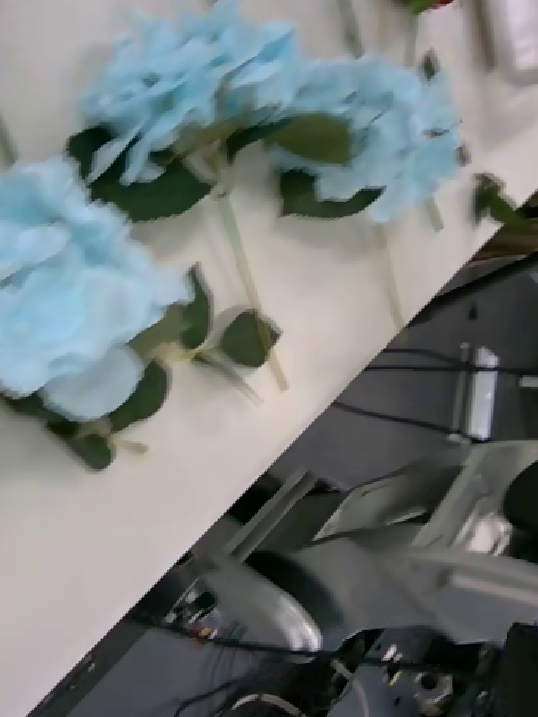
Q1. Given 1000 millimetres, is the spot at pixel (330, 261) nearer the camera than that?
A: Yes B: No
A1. A

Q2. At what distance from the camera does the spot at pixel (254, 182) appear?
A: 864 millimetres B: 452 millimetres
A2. B

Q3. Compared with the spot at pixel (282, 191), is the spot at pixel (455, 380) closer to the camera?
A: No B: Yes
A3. A

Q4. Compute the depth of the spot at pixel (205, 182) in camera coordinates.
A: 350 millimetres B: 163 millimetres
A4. A

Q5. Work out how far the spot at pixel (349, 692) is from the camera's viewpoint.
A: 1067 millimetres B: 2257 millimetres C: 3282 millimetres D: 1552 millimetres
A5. D

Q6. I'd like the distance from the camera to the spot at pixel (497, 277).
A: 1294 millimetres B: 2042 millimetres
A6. A

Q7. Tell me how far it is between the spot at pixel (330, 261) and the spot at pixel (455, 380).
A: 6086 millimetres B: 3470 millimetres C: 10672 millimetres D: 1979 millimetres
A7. D

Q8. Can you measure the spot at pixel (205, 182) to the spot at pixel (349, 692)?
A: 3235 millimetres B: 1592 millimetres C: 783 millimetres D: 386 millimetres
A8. B

